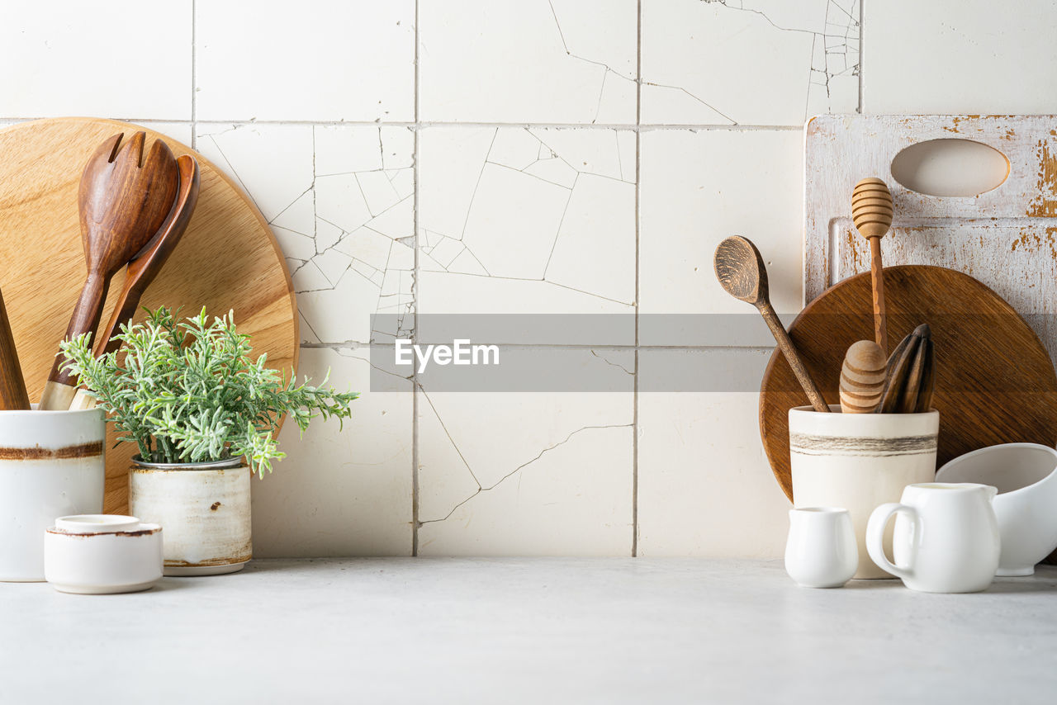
<question>width of the white ceramic cup @ (860, 462)?
(A) 4.0 inches (B) 2.3 inches</question>
<answer>A</answer>
<question>Could you tell me the width of the white ceramic jug @ (940, 537)?
(A) 1.2 inches (B) 3.6 inches (C) 2.0 inches</question>
<answer>B</answer>
<question>How far away does the rosemary-like plant @ (196, 390) sit from the point where this was shot?
(A) 16.7 inches (B) 130.1 inches (C) 33.1 inches (D) 65.6 inches</question>
<answer>C</answer>
<question>What is the true length of the small ceramic jar with lid, not its size in pixels?
(A) 3.1 inches (B) 4.8 inches</question>
<answer>A</answer>
<question>How long is the rosemary-like plant @ (196, 390), measured along its longest visible side?
(A) 5.1 inches (B) 7.9 inches</question>
<answer>B</answer>
